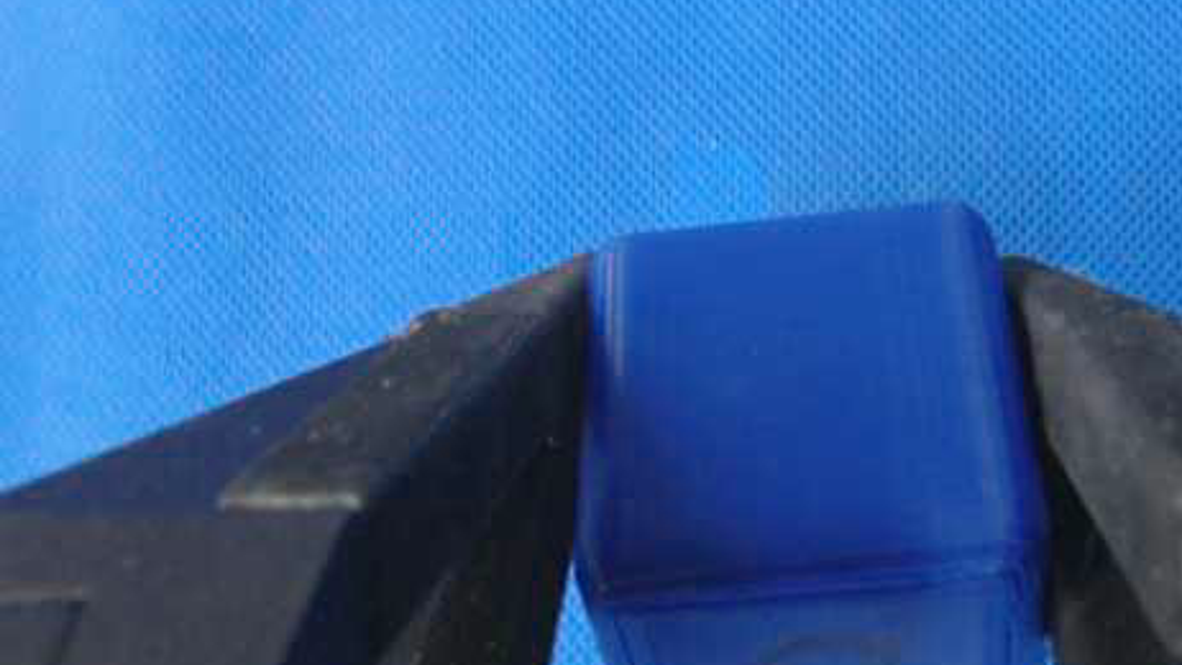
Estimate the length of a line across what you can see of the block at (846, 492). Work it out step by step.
Physical span ≈ 3.6 cm
Opposite edges: (583, 498), (1041, 489)
Span in pixels = √((1041 − 583)² + (498 − 489)²) = 458 px
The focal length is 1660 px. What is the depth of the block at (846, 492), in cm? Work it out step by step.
Depth = focal length × physical span ÷ span in pixels = 1660 × 3.6 ÷ 458 = 13.0 cm
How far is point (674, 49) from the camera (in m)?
0.217
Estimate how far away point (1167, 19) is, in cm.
21.0
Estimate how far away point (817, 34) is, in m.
0.215
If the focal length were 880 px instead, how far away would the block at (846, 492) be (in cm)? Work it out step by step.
Depth = focal length × physical span ÷ span in pixels = 880 × 3.6 ÷ 458 = 6.9 cm
